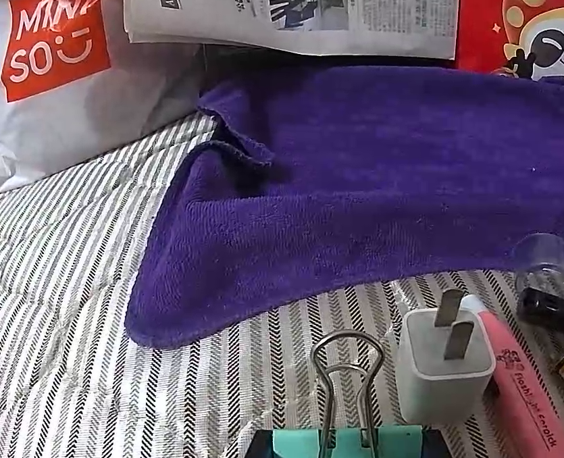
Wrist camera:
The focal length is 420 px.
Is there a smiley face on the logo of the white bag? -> Yes, there is.
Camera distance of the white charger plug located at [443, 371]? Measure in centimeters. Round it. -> 10 cm.
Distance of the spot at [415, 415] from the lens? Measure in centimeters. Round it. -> 11 cm.
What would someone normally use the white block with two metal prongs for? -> It plugs into a wall outlet to charge or power electronic devices.
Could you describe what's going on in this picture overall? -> Various everyday items are laid out on a quilted, striped cloth surface. A purple towel lies across the middle, with a white shopping bag, a newspaper and something red behind it. Closer to the camera are a white plug adapter, a pink marker-like tube and a metal clip with a teal piece at the bottom edge.
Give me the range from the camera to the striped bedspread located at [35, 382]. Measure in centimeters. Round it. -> 15 cm.
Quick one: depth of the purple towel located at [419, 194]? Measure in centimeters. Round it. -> 15 cm.
